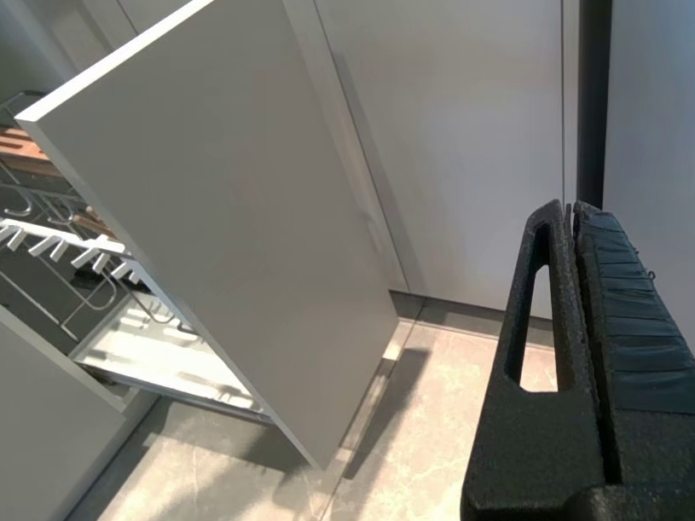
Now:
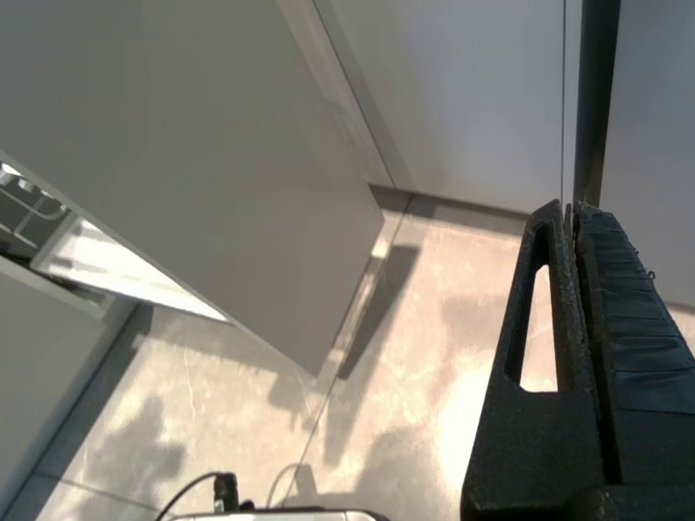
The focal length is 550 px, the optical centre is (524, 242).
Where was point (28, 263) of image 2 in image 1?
[67, 353]
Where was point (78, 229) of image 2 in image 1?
[116, 325]
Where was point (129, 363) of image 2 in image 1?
[138, 462]
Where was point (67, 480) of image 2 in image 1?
out of view
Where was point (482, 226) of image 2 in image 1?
[490, 331]
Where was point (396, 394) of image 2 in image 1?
[401, 494]
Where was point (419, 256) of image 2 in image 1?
[429, 358]
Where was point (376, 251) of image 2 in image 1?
[388, 354]
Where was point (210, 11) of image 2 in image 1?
[276, 127]
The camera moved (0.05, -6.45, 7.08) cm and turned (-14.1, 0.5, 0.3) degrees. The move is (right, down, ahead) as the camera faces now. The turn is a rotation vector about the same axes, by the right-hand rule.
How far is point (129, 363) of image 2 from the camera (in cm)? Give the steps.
Same point in image 1: (138, 462)
Lens distortion: small
Corrected for the turn = (138, 462) rotated by (14.1, -0.5, -0.3) degrees = (156, 319)
Shift in y = 319 - 363 = -44 px
Pixels from centre = 319 - 242 = 77 px
Depth = (focal length · move down - pixels from centre · move ahead) / shift = (550 · (-6.45) - 77 · 7.08) / (-44) = (-3547.5 - 545.16) / (-44) = -4092.66 / (-44) = 93.0 cm
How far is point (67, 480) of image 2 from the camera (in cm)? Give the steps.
Same point in image 1: out of view, so can't triangulate
Estimated depth ≈ 87.0 cm
